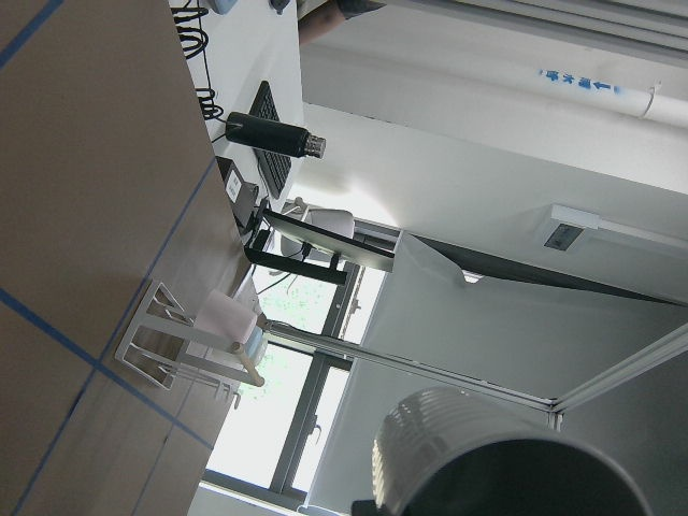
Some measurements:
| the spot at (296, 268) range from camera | 1.4 metres |
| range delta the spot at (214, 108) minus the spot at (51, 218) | 0.4 metres |
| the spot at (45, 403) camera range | 0.6 metres |
